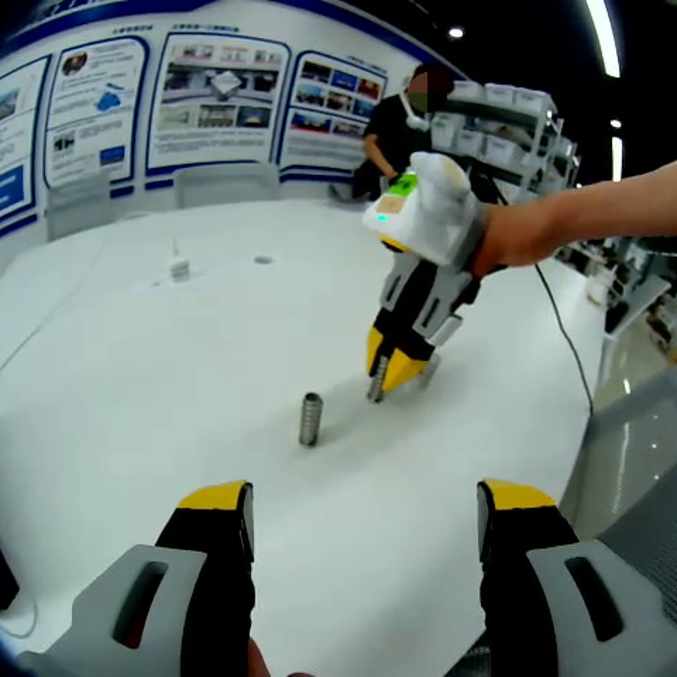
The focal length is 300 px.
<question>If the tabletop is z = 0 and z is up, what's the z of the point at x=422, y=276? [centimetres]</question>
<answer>13.1</answer>
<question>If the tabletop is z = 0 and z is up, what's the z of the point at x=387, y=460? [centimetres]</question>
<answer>0.0</answer>
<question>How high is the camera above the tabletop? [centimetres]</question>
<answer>22.2</answer>
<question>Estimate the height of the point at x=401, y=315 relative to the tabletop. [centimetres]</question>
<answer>9.3</answer>
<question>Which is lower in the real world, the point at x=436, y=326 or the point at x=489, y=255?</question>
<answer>point at x=436, y=326</answer>
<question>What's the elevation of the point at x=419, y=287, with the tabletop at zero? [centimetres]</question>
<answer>12.1</answer>
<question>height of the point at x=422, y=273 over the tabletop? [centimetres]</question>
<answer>13.4</answer>
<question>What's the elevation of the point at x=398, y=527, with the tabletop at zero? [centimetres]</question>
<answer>0.0</answer>
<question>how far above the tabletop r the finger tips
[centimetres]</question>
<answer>10.9</answer>
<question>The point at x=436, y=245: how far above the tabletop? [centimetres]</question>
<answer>17.4</answer>
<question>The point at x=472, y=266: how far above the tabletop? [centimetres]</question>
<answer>16.1</answer>
